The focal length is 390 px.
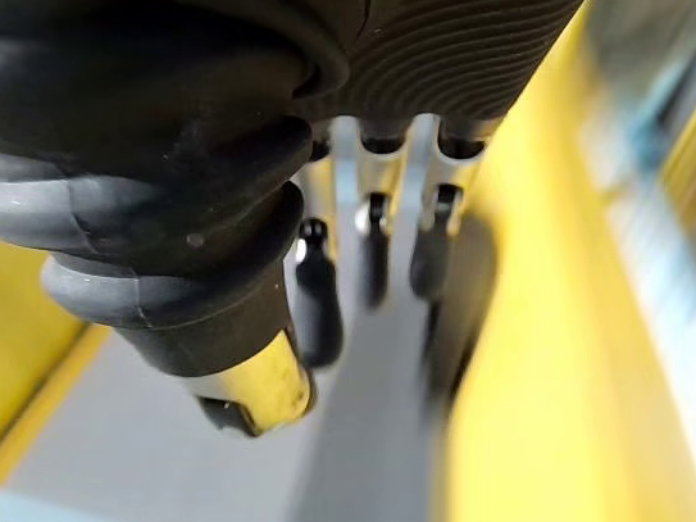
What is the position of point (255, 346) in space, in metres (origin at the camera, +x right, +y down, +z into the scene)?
(-0.023, 0.022, 0.095)

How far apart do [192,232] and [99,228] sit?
13mm

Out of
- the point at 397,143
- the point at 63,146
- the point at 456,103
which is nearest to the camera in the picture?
the point at 63,146

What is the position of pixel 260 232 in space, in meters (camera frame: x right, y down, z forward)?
(-0.018, -0.006, 0.077)

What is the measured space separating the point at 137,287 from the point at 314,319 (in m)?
0.088

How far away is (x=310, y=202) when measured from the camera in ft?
0.450

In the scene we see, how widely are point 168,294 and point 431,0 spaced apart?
0.236 feet

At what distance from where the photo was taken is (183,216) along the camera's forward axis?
6.0 cm

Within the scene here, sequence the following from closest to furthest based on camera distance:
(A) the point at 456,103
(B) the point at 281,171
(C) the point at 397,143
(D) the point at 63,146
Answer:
1. (D) the point at 63,146
2. (B) the point at 281,171
3. (A) the point at 456,103
4. (C) the point at 397,143

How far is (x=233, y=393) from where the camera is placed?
0.100 meters

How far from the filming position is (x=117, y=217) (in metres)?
0.056

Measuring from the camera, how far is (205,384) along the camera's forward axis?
95 mm

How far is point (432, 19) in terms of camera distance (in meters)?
0.076

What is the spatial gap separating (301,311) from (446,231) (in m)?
0.071

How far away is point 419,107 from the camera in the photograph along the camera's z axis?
0.329 feet

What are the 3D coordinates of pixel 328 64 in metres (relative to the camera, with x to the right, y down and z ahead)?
(-0.003, -0.034, 0.068)

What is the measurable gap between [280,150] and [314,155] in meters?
0.062

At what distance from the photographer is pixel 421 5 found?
0.073 meters

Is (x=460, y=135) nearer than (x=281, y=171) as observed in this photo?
No

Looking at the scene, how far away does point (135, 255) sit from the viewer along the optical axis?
0.204 ft

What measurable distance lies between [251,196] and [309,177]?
0.068 meters

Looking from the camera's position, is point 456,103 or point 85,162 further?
point 456,103

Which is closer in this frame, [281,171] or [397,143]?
[281,171]
